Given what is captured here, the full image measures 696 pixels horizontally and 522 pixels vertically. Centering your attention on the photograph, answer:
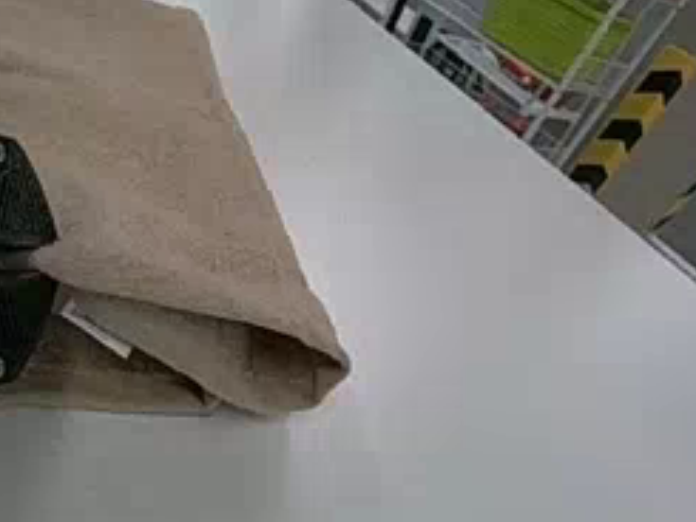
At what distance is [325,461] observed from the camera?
242 mm

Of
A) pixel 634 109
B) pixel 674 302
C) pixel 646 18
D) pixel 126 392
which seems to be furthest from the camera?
pixel 634 109

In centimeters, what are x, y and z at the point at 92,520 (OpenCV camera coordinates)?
(-8.0, 8.2, 18.4)

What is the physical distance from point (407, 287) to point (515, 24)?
1663 mm

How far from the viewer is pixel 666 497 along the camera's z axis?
0.318 metres

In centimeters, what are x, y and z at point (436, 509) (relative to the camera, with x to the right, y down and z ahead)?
(3.3, 9.8, 24.9)

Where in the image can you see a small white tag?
(98, 330)

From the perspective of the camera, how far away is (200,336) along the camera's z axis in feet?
0.771

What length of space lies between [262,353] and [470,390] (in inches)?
4.58

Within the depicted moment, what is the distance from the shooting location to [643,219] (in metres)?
2.886

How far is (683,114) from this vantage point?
7.949 ft

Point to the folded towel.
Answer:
(123, 131)

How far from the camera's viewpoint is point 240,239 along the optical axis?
27.7 cm

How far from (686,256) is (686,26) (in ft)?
4.727

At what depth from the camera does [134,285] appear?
0.211m

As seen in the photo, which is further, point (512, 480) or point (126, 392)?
point (512, 480)

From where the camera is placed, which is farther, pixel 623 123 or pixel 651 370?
pixel 623 123

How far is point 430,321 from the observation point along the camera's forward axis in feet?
1.133

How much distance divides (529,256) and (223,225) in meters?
0.259
